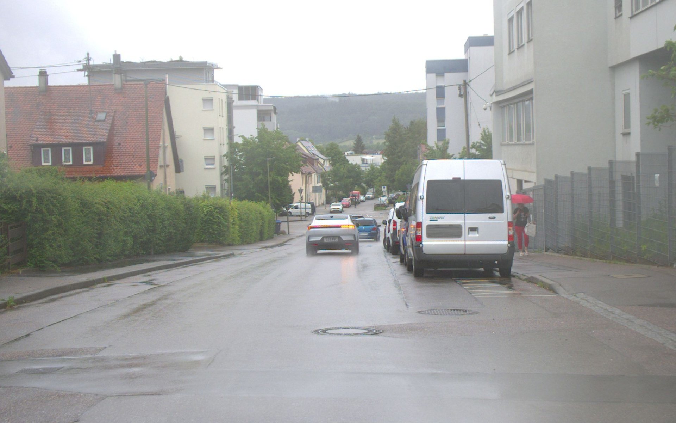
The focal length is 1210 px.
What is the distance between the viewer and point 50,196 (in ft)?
92.0

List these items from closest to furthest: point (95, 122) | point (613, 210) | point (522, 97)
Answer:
point (613, 210)
point (522, 97)
point (95, 122)

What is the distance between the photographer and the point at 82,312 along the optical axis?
17.9 m

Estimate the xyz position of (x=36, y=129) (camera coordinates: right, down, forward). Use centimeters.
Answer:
(-1706, -437, 6880)

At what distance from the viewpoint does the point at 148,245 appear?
39.5 meters

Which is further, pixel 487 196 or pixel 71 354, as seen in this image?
pixel 487 196

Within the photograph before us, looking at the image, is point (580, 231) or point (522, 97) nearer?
point (580, 231)

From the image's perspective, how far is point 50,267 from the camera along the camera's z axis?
28258 millimetres

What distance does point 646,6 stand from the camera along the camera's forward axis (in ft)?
130

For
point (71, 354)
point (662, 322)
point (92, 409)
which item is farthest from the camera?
point (662, 322)

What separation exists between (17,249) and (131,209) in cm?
1079

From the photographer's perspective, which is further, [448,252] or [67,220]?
[67,220]

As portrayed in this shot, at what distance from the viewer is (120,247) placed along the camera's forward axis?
1355 inches

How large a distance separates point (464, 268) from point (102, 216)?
38.6 feet

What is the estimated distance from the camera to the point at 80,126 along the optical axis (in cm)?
6808

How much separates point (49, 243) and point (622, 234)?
13057mm

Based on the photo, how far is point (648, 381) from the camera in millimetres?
9826

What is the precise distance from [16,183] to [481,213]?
31.2 ft

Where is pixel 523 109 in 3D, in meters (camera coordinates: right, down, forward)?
(8.56, -4.44, 55.16)

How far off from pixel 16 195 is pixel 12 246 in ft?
11.0

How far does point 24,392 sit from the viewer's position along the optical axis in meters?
9.99

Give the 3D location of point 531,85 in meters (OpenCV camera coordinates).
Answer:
(8.02, -4.96, 49.37)

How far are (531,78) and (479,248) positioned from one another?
30315 mm
